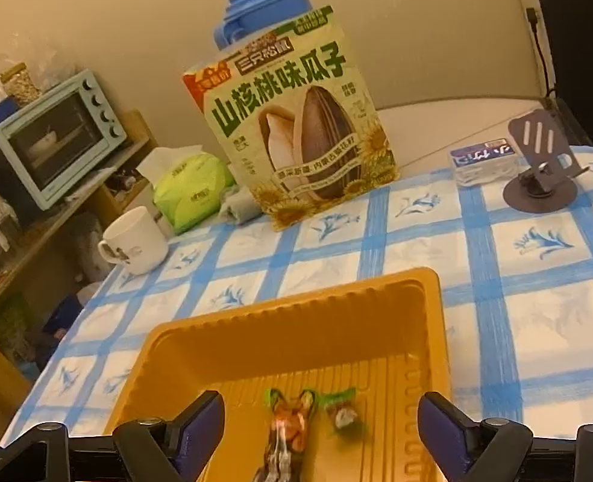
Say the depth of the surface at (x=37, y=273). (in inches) 55.2 in
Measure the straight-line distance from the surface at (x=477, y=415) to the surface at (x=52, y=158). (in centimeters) 134.0 cm
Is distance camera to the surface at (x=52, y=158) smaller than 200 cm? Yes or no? yes
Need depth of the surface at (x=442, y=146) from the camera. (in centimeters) 63.8 cm
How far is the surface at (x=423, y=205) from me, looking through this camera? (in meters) 0.529 m
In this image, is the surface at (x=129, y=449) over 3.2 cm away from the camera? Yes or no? yes
